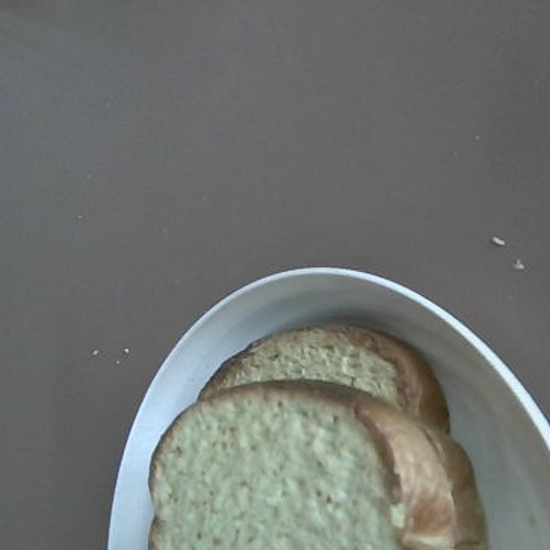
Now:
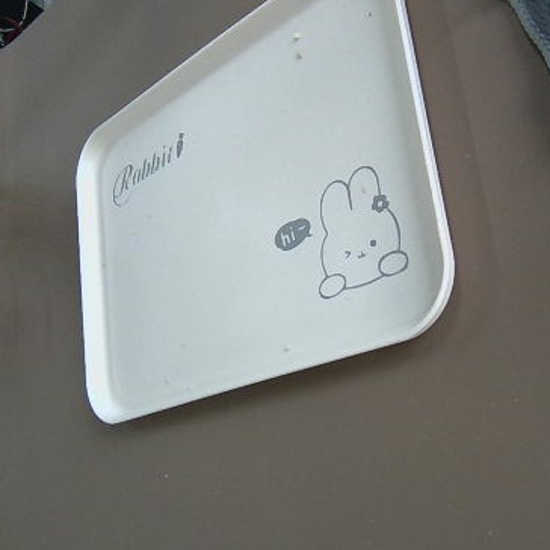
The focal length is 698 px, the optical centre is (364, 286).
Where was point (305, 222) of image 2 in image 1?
out of view
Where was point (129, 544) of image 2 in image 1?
[157, 93]
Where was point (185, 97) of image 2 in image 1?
out of view
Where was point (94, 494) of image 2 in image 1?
[116, 54]
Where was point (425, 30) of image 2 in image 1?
out of view
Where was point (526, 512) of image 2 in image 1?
out of view
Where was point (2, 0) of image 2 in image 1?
out of view
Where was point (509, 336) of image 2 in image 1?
out of view
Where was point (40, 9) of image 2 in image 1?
out of view
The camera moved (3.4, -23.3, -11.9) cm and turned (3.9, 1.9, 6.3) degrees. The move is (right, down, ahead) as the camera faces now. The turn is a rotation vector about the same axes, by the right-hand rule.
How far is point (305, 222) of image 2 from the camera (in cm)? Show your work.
Same point in image 1: out of view, so can't triangulate
Depth ~ 39.2 cm
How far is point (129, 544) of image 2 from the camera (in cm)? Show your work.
Same point in image 1: (157, 93)
Lens distortion: small
Corrected for the turn = (157, 93) rotated by (-3.9, -1.9, -6.3) degrees = (118, 166)
Shift in y = 166 - 544 = -378 px
Pixels from centre = 166 - 286 = -120 px
Depth = (focal length * move down - pixels from centre * move ahead) / shift = (698 * (-23.3) - (-120) * (-11.9)) / (-378) = (-16263.4 - 1428) / (-378) = -17691.4 / (-378) = 46.8 cm
